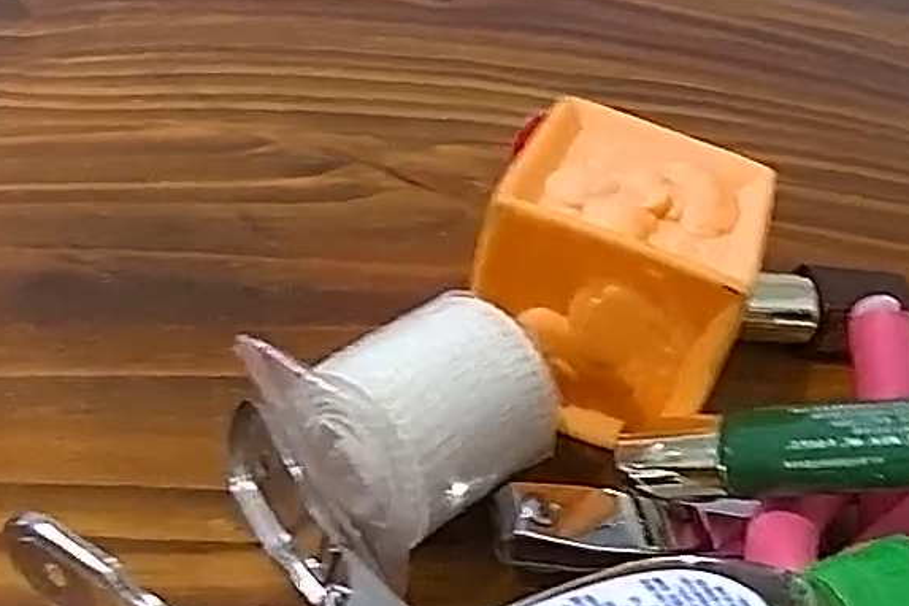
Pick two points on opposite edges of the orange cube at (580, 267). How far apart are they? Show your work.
Physical size ≈ 5.5 cm
Endpoints: (477, 230), (740, 326)
Apparent size = √((740 - 477)² + (326 - 230)²) = 280 px
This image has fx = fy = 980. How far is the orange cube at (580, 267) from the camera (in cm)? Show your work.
Depth = focal length × physical size / apparent size = 980 × 5.5 / 280 = 19.2 cm
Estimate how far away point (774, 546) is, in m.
0.188
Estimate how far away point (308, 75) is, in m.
0.301
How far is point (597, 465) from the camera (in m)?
0.217
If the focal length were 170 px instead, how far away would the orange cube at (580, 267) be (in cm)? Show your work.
Depth = focal length × physical size / apparent size = 170 × 5.5 / 280 = 3.3 cm
